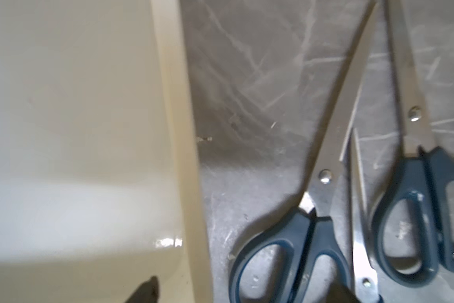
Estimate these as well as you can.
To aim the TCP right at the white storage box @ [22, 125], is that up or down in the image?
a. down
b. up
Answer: b. up
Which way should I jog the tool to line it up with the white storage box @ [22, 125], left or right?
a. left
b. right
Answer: a. left
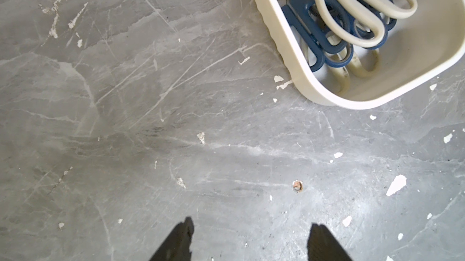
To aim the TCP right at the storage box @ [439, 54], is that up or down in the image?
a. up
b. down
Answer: a. up
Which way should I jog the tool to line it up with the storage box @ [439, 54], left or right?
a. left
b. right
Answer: b. right
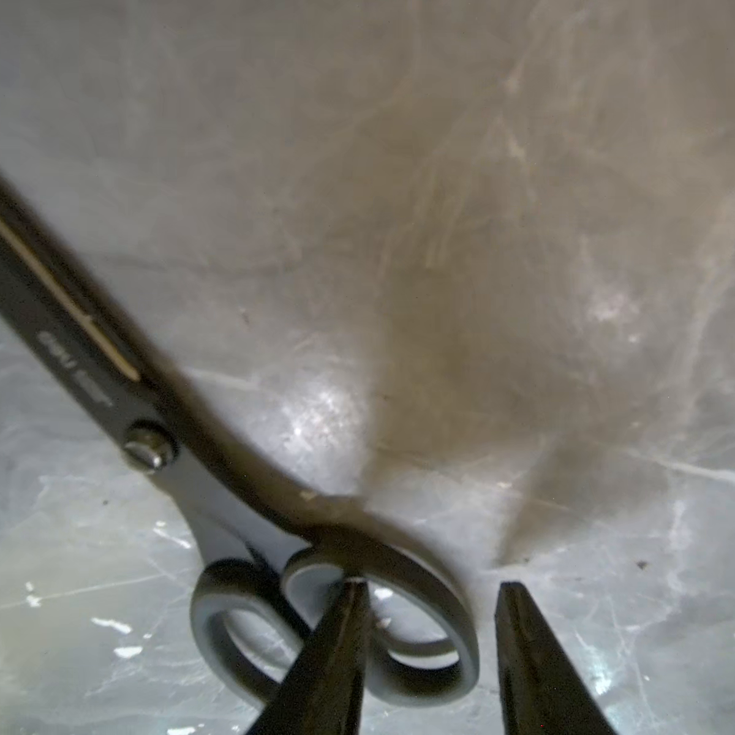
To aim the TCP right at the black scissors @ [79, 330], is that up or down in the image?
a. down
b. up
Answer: b. up
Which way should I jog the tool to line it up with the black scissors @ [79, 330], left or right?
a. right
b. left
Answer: b. left
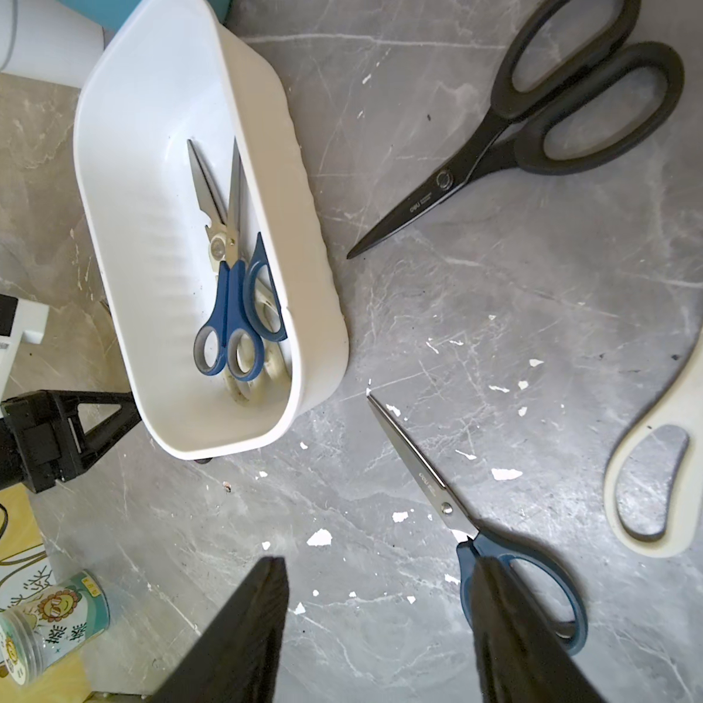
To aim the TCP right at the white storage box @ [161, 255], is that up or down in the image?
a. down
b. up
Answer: b. up
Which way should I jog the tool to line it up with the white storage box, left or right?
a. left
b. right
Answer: a. left
